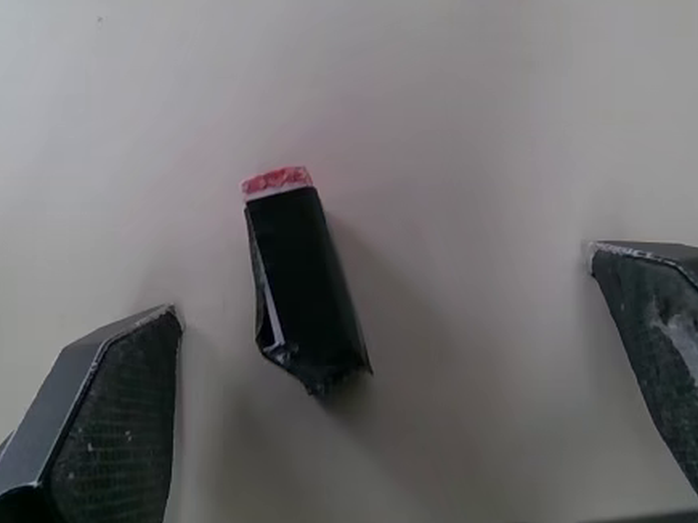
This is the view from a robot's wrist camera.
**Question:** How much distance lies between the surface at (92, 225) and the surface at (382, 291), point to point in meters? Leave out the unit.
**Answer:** 0.054

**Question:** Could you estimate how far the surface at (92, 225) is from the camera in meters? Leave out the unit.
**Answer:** 0.113

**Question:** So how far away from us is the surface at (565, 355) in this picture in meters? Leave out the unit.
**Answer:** 0.104

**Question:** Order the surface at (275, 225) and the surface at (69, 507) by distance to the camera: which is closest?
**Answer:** surface at (69, 507)

